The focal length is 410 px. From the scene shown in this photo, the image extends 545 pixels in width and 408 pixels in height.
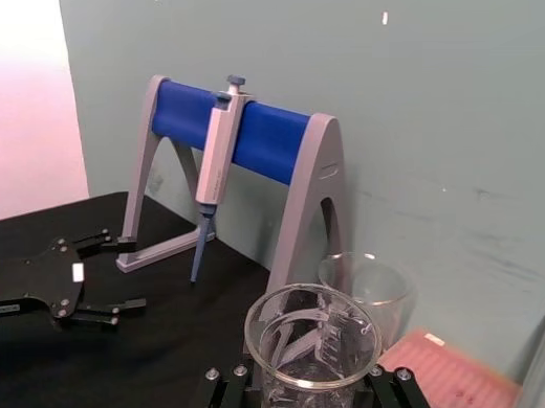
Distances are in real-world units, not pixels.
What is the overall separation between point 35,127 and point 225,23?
65.6cm

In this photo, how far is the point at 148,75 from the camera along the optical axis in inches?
29.47

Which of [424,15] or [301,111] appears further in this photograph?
[301,111]

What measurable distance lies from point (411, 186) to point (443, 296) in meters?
0.123

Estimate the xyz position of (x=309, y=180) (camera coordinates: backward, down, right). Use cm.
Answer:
(-37.8, -2.2, 3.4)

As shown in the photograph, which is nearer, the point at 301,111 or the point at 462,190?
the point at 462,190

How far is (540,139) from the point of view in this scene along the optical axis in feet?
1.081

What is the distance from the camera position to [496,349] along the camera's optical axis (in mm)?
403

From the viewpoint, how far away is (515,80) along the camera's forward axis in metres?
0.332

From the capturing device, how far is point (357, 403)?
0.141m

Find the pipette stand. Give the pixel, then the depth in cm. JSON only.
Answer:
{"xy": [314, 182], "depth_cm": 38.5}

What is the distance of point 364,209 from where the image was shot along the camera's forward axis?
1.572 feet

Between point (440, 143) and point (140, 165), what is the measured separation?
0.383 meters

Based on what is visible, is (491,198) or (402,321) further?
(402,321)

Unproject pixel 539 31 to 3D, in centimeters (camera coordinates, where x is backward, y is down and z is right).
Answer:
(-31.2, -13.4, 20.7)

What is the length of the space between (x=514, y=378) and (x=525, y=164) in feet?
0.706

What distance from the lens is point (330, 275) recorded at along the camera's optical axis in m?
0.449

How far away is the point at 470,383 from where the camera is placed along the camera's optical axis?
0.378 meters
